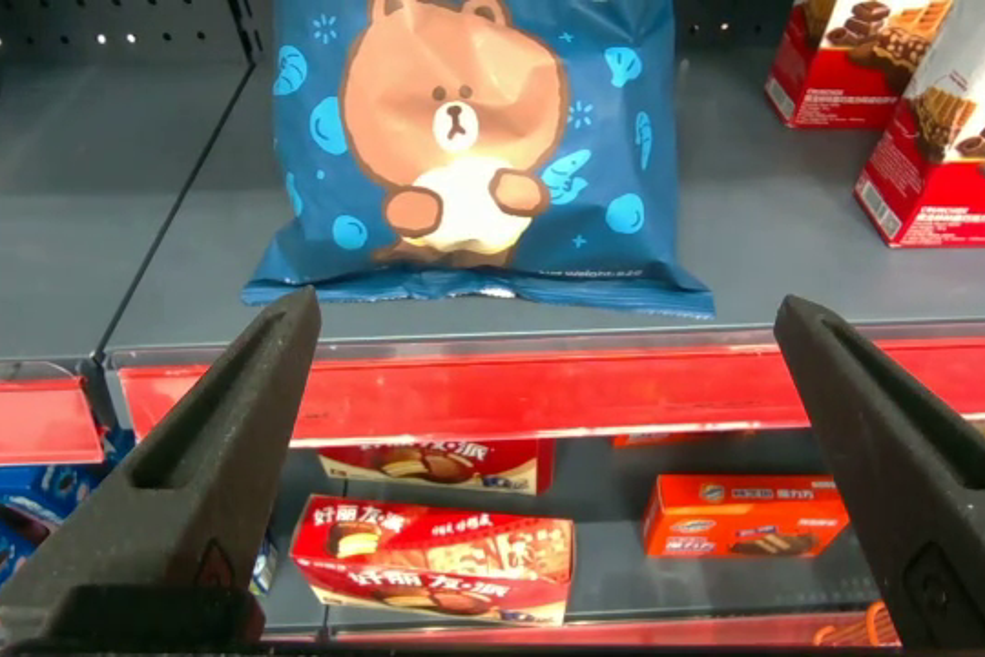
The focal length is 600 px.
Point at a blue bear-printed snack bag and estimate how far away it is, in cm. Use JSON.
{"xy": [473, 112], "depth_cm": 22.6}
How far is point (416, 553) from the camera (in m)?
0.509
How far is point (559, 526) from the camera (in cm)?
52.0
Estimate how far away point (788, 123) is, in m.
0.370
